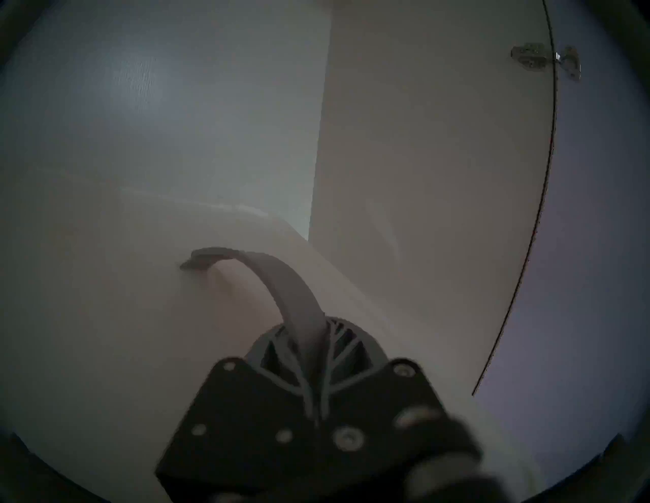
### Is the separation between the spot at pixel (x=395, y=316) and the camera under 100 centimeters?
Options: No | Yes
Yes

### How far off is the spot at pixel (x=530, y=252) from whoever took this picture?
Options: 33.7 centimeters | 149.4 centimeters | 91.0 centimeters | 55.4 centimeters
33.7 centimeters

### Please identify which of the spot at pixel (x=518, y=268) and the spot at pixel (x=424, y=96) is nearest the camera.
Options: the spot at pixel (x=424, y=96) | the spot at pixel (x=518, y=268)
the spot at pixel (x=518, y=268)

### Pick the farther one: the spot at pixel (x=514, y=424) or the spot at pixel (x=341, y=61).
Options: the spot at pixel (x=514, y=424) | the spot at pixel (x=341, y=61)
the spot at pixel (x=341, y=61)

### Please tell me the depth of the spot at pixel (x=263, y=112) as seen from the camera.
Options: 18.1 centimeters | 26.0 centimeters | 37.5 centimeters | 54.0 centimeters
54.0 centimeters

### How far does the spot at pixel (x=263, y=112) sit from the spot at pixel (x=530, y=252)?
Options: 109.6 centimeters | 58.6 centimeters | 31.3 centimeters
58.6 centimeters

